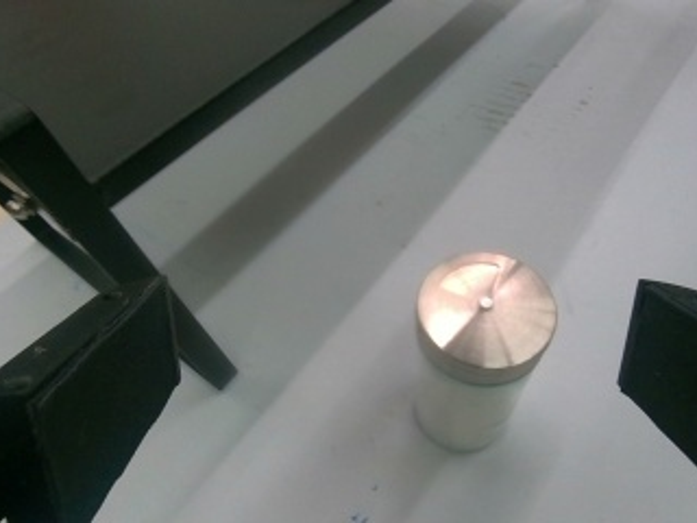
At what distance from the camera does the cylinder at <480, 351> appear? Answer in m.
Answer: 0.130 m
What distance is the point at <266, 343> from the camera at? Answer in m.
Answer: 0.238 m
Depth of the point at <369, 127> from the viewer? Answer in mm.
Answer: 332 mm
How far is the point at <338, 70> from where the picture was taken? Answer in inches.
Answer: 15.0 in
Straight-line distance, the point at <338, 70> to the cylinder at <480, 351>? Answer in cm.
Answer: 31.0 cm
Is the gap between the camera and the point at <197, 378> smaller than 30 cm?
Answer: Yep
